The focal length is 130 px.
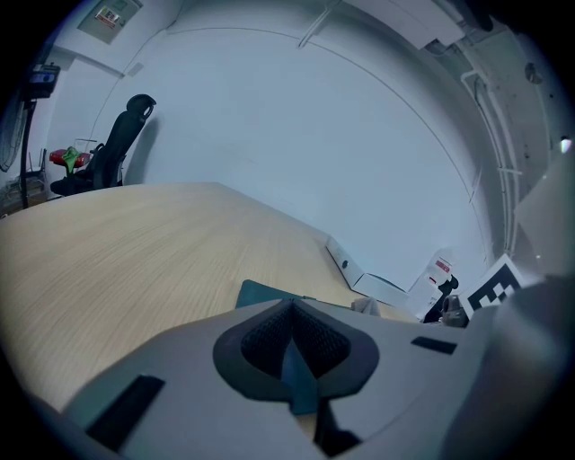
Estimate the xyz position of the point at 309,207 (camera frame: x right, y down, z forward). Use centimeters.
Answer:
(13.0, -15.4, 88.1)

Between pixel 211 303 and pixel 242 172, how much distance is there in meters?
0.842

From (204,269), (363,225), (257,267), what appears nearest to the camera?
(204,269)

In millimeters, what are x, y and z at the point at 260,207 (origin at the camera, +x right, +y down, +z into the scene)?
(-152, -115, 681)

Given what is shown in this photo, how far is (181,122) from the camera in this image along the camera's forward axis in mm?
675

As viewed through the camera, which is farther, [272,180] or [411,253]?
[411,253]

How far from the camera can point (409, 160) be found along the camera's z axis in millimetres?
807

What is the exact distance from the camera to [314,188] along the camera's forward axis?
2.790 ft

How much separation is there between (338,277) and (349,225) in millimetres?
643

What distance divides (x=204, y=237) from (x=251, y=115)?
89.2cm

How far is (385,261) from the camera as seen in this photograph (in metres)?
1.011

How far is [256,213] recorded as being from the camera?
0.571m

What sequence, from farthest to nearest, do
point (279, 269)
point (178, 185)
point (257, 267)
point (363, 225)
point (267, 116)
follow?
point (363, 225) → point (267, 116) → point (178, 185) → point (279, 269) → point (257, 267)

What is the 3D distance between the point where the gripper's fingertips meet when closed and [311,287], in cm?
17.5

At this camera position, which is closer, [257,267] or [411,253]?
[257,267]

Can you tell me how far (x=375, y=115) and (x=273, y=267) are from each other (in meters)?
1.215

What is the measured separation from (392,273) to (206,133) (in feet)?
6.152

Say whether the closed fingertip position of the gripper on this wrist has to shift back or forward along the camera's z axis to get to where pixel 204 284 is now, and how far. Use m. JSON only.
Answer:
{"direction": "forward", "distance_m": 0.048}

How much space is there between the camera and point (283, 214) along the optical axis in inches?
32.08

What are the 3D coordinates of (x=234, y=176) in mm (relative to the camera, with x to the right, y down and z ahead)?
(-363, -351, 814)

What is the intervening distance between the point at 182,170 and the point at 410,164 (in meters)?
1.739

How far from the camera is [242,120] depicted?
71.4cm

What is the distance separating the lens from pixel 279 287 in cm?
22.7

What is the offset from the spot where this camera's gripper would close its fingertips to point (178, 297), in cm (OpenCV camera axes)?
(-13.6, 2.4, 1.0)

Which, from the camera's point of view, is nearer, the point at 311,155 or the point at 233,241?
the point at 233,241

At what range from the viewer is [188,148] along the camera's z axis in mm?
742

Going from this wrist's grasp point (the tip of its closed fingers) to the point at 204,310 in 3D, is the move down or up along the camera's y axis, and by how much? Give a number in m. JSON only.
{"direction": "down", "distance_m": 0.038}
